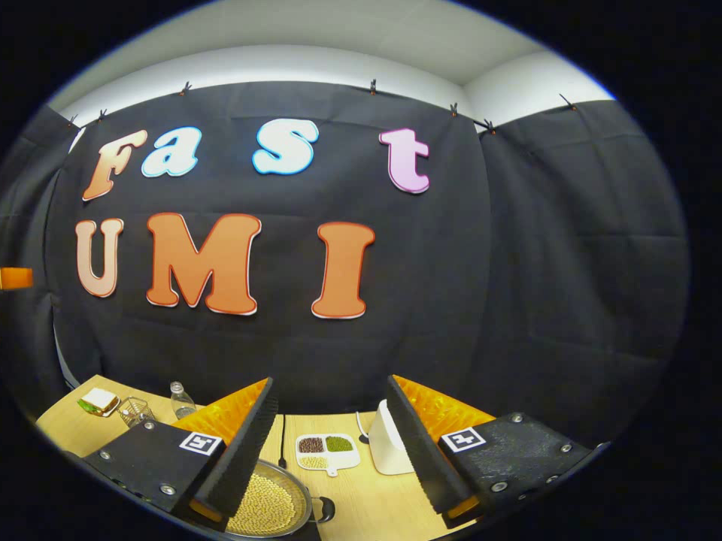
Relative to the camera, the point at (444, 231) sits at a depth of seven hundred two millimetres.
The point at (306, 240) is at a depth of five hundred seventy-seven millimetres.
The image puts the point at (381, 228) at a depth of six hundred thirty-three millimetres.
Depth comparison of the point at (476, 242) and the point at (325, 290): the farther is the point at (476, 242).
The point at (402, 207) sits six hundred fifty millimetres from the camera.
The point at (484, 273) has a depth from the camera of seven hundred seventy-three millimetres.
